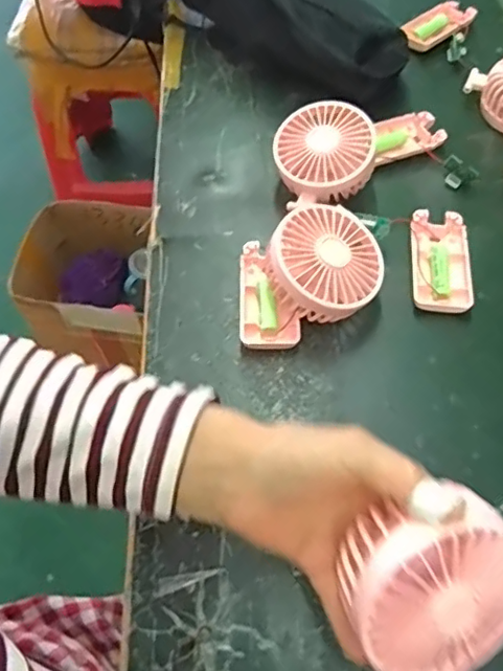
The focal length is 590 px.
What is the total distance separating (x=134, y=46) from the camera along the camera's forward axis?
3.121 ft

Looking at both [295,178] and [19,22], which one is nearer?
[295,178]

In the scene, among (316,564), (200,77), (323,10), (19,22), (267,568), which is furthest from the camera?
(19,22)

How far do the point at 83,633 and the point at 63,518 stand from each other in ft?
2.298

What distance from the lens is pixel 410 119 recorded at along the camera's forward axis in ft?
1.842

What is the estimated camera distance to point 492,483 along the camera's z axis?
41.0 centimetres

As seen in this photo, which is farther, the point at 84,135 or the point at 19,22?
the point at 84,135

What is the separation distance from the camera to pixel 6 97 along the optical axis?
5.070ft

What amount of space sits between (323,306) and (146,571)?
0.692ft

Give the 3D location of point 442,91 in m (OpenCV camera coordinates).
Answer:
(0.200, -0.255, 0.597)

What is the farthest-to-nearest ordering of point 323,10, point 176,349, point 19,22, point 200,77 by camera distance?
point 19,22
point 200,77
point 323,10
point 176,349

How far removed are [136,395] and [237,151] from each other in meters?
0.319

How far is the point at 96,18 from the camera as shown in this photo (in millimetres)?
926

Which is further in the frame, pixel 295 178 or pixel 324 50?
pixel 324 50

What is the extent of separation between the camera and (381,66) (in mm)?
541

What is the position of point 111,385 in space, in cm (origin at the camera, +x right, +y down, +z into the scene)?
(-7.7, 2.7, 33.1)

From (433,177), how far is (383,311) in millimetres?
158

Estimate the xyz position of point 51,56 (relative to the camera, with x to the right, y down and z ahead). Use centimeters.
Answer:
(-34.1, -47.6, 97.0)

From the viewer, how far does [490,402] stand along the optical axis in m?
0.440

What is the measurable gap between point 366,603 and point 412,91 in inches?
19.47

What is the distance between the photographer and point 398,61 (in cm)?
53.1

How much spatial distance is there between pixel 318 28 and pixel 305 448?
0.444 m

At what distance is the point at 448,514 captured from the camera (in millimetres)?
267
